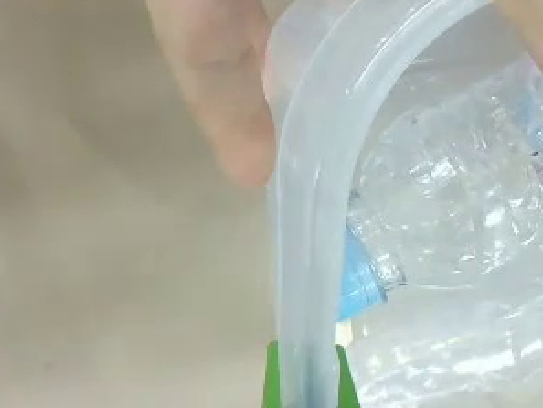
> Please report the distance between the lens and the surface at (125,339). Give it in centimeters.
30
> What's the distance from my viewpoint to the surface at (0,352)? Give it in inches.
11
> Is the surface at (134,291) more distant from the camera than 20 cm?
yes
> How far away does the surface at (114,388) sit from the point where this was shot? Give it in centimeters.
31
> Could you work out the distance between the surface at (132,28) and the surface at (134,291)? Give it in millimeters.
117
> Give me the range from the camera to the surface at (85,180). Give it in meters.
0.27
